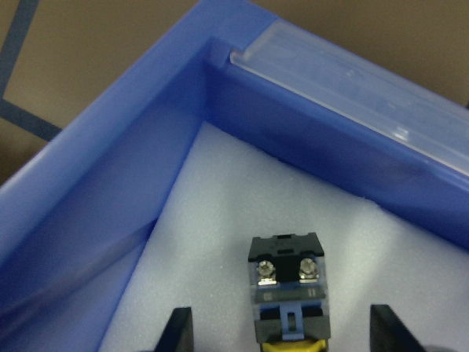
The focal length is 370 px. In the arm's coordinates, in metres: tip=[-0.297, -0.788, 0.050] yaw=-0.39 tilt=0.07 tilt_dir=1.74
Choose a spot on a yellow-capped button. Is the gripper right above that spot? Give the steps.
Yellow-capped button: pixel (301, 350)
Spot straight below the gripper: (279, 320)
Error right in the picture: about 0.007 m
Error up in the picture: about -0.001 m
Picture right, in the arm's axes = (cos(yaw), sin(yaw)) = (cos(-0.39), sin(-0.39)) = (0.925, -0.380)
Picture up, in the arm's axes = (-sin(yaw), cos(yaw)) = (0.380, 0.925)
Move = error right * picture right + error up * picture up = 0.007 * (0.925, -0.380) + (-0.001) * (0.380, 0.925) = (0.006, -0.004) m
New position = tip + move = (-0.297, -0.788) + (0.006, -0.004) = (-0.291, -0.792) m
Length of the move = sqrt(0.006^2 + (-0.004)^2) = 0.007 m
Lined up (within 0.02 m)? 0.007 < 0.02, so yes
